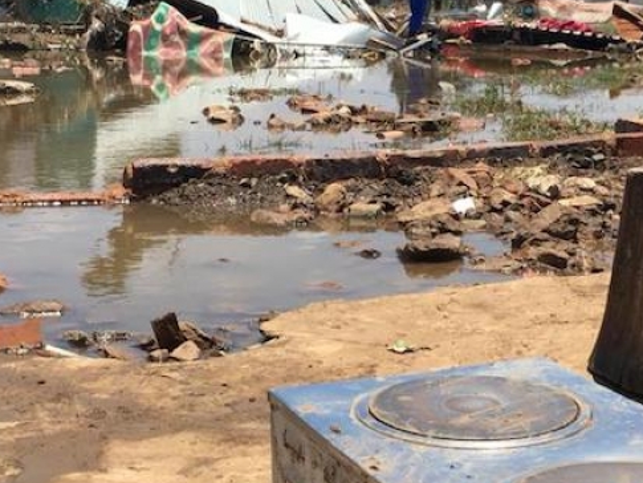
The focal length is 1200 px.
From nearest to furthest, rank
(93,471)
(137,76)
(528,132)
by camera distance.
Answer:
(93,471) < (528,132) < (137,76)

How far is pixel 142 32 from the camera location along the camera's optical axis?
67.6ft

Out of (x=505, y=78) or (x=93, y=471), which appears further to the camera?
(x=505, y=78)

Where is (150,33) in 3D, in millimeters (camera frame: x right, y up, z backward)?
(-2929, 3570, -20720)

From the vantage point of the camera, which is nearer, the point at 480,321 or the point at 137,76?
the point at 480,321

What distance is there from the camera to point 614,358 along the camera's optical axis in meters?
4.16

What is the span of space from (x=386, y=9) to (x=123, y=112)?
27152 mm

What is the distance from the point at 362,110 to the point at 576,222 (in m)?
5.24

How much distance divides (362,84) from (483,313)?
1142cm

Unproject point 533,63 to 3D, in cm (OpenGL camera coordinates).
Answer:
(382, 321, -2131)

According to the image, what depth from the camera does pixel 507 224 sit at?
7.09 m

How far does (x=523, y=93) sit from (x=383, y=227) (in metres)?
8.01

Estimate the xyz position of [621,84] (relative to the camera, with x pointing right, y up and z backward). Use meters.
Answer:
(4.18, 2.19, -16.45)

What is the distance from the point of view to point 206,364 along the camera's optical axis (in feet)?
15.0

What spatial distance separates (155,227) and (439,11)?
32.6 metres

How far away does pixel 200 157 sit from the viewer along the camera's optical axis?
8507 mm

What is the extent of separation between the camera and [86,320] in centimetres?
532

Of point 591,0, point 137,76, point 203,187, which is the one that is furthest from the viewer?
point 591,0

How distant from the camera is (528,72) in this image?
18780mm

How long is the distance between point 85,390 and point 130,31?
17054mm

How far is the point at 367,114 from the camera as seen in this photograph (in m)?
11.7

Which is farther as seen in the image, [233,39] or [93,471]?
[233,39]

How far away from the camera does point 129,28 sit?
2098 centimetres
